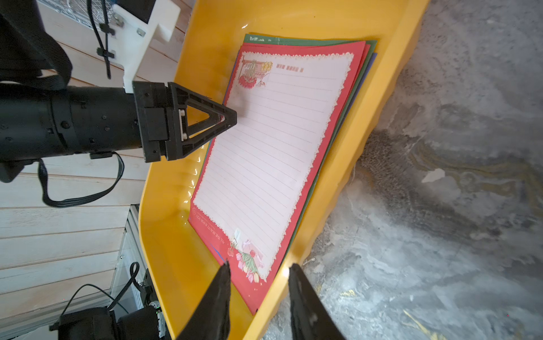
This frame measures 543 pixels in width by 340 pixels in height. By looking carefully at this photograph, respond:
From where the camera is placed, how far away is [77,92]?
0.493 feet

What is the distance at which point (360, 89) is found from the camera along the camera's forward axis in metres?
0.155

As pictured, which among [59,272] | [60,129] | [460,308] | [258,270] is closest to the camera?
[460,308]

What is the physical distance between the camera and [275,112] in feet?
0.701

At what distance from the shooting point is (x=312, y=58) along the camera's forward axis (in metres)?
0.189

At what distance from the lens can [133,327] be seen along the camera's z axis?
28.8 cm

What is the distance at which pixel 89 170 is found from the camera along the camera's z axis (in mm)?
440

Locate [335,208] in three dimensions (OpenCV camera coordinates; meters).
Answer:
(0.065, 0.034, 0.166)

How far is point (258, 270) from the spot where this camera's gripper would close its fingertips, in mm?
121

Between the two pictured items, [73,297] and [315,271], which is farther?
[73,297]

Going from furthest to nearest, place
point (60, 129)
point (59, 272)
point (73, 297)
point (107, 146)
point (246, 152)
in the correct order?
1. point (73, 297)
2. point (59, 272)
3. point (246, 152)
4. point (107, 146)
5. point (60, 129)

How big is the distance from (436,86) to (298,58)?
0.122m

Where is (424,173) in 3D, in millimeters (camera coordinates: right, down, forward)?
(112, 4, 129)

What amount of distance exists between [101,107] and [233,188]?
0.487ft

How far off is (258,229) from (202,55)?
218 millimetres

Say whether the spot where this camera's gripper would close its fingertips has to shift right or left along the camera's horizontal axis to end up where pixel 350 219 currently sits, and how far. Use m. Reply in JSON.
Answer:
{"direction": "right", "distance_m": 0.074}

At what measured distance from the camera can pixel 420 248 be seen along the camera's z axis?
0.417ft

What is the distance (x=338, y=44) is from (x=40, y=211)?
2.076 feet

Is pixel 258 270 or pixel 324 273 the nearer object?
pixel 324 273

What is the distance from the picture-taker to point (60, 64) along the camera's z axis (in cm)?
14.1

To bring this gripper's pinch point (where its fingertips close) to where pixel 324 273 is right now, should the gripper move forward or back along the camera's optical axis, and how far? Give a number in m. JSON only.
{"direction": "forward", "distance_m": 0.071}

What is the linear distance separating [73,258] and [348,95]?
2.328 feet

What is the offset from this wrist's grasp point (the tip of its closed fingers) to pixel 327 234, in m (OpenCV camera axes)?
(0.059, 0.004, 0.073)

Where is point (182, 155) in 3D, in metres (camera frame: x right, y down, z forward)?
(-0.075, -0.011, 0.182)

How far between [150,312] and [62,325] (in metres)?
0.106

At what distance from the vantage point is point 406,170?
136 mm

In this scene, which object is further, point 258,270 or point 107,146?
point 258,270
